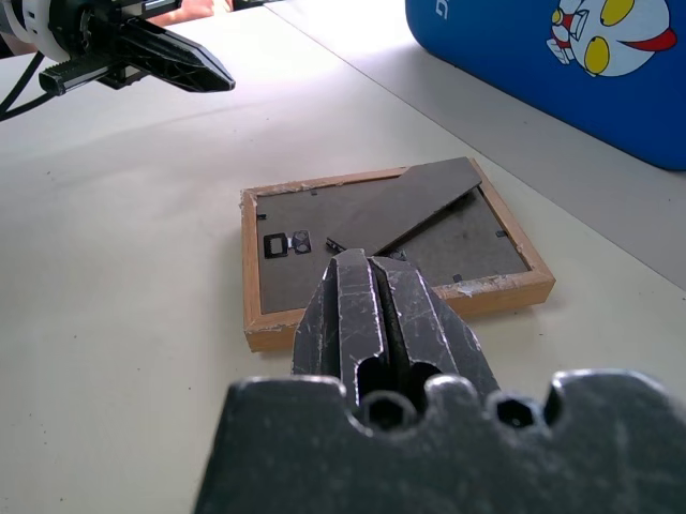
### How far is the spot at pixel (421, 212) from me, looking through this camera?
253 mm

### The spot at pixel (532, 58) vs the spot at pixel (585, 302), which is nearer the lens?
The spot at pixel (585, 302)

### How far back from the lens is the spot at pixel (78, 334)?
230 mm

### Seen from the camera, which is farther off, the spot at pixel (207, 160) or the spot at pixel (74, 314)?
The spot at pixel (207, 160)

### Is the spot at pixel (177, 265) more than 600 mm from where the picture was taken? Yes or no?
No

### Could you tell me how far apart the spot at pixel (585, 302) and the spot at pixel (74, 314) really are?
285 mm

